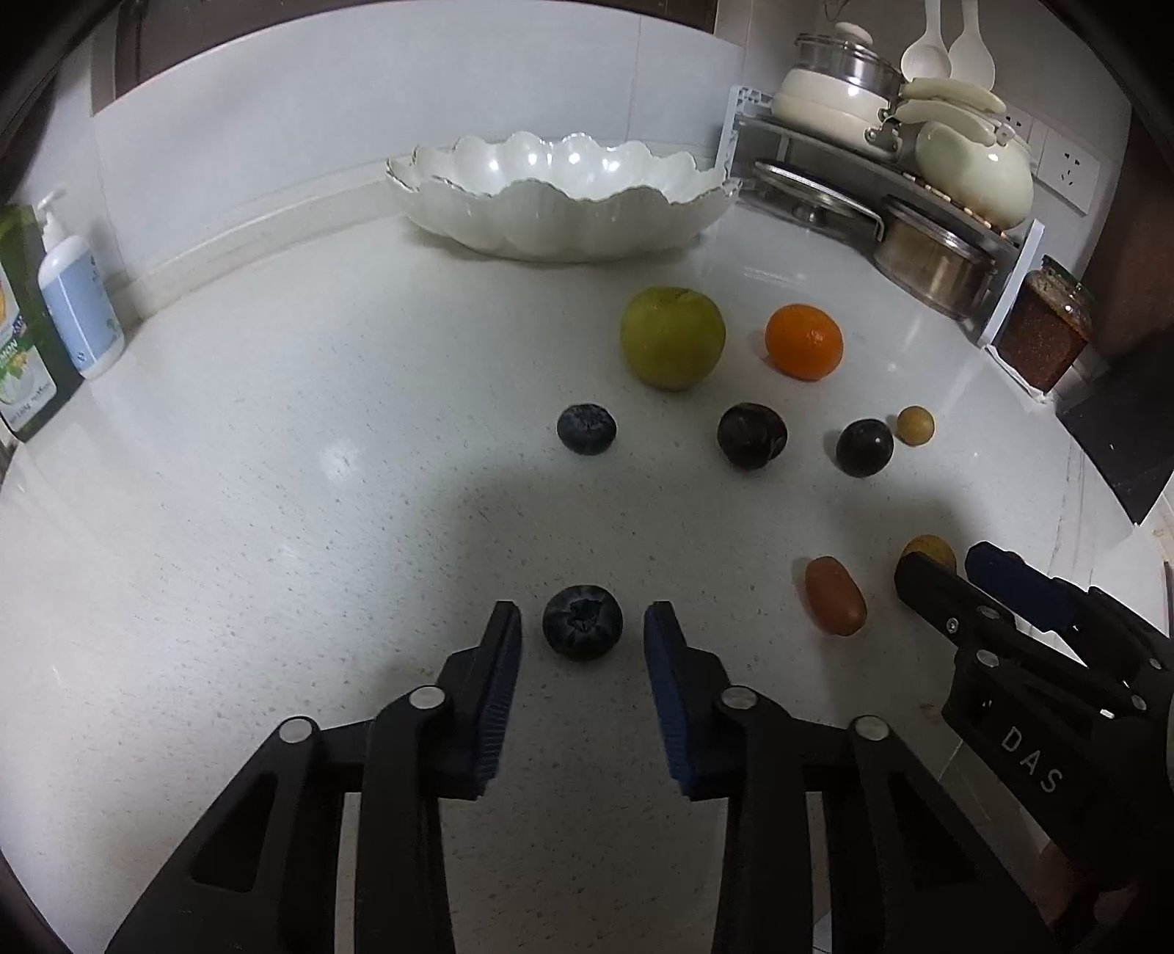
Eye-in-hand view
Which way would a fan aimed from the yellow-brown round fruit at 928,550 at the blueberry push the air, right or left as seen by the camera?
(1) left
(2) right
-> (1)
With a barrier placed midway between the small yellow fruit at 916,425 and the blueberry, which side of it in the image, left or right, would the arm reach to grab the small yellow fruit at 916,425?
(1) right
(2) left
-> (1)
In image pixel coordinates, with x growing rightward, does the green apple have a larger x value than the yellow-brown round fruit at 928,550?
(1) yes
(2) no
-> (2)
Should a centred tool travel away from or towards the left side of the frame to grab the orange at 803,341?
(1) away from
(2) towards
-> (1)
